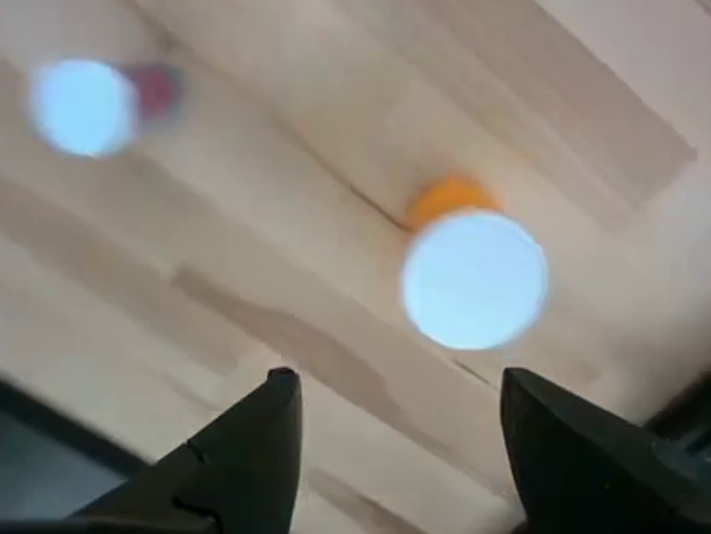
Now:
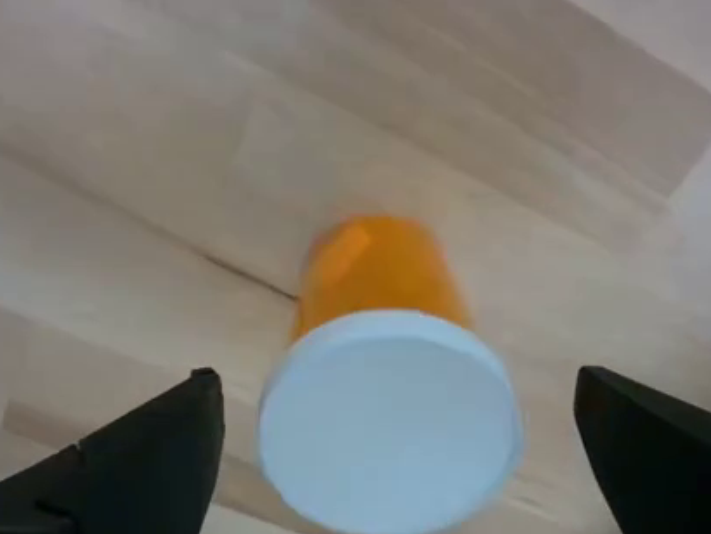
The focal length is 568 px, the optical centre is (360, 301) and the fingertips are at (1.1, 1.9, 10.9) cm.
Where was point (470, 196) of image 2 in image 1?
[523, 174]
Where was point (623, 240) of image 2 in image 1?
[613, 224]
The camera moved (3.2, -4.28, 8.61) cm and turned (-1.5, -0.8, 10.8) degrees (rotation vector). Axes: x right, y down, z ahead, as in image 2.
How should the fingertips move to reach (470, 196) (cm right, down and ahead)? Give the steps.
Same point in image 1: (523, 174)
Lens distortion: small
Corrected for the turn = (523, 174) rotated by (1.5, 0.8, -10.8) degrees = (504, 128)
Shift in y = 128 - 196 = -68 px
Pixels from centre = 128 - 301 = -173 px
Depth = (focal length * move down - pixels from centre * move ahead) / shift = (568 * (-4.28) - (-173) * 8.61) / (-68) = (-2431.04 - (-1489.53)) / (-68) = -941.51 / (-68) = 13.8 cm
Right of the camera = (x - centre x) * depth / focal length = (470 - 360) * 13.8 / 568 = 2.7 cm
Down from the camera = (y - centre y) * depth / focal length = (196 - 301) * 13.8 / 568 = -2.6 cm
From the fingertips = (right, down, depth) - fingertips = (2.7, -2.6, 13.8) - (1.1, 1.9, 10.9) = (1.6, -4.5, 2.9) cm
Between the fingers? no
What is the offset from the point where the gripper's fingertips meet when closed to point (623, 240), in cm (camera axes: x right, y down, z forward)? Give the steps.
Same point in image 1: (613, 224)
Lens distortion: small
Corrected for the turn = (613, 224) rotated by (1.5, 0.8, -10.8) degrees = (603, 161)
Shift in y = 161 - 240 = -79 px
Pixels from centre = 161 - 301 = -140 px
Depth = (focal length * move down - pixels from centre * move ahead) / shift = (568 * (-4.28) - (-140) * 8.61) / (-79) = (-2431.04 - (-1205.4)) / (-79) = -1225.64 / (-79) = 15.5 cm
Right of the camera = (x - centre x) * depth / focal length = (623 - 360) * 15.5 / 568 = 7.2 cm
Down from the camera = (y - centre y) * depth / focal length = (240 - 301) * 15.5 / 568 = -1.7 cm
From the fingertips = (right, down, depth) - fingertips = (7.2, -1.7, 15.5) - (1.1, 1.9, 10.9) = (6.1, -3.6, 4.6) cm
Between the fingers? no
